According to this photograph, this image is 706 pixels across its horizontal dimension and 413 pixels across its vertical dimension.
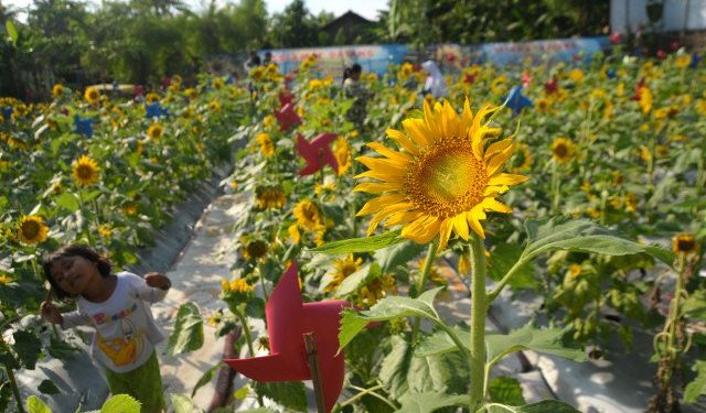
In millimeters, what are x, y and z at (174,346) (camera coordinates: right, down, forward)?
(-550, 433, 1848)

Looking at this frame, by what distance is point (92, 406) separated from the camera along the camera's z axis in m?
2.48

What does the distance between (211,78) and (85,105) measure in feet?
9.74

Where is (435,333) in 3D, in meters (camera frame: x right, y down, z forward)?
(0.17, 0.26, 1.20)

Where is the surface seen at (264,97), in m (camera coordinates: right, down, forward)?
(-0.85, -1.05, 5.74)

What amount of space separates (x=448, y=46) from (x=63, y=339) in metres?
16.1

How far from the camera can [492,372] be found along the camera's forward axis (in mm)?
2615

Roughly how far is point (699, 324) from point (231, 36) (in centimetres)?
2884

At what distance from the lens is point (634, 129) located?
472 centimetres

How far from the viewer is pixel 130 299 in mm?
2121

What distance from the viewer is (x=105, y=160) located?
4.56 meters

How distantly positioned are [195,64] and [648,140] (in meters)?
22.3

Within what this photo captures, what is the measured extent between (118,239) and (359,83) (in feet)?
11.1

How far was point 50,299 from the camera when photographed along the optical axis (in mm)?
1918

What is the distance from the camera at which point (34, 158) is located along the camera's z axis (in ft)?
15.9

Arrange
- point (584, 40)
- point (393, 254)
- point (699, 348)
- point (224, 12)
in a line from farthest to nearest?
point (224, 12) → point (584, 40) → point (699, 348) → point (393, 254)

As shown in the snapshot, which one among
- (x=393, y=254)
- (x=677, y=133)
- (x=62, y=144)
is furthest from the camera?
(x=62, y=144)

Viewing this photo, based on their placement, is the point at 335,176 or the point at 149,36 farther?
the point at 149,36

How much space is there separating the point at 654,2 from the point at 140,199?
69.6 ft

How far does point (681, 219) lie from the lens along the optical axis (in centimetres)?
293

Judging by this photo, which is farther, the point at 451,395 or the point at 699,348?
the point at 699,348

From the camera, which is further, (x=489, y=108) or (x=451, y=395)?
(x=451, y=395)

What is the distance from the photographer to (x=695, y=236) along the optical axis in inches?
87.9
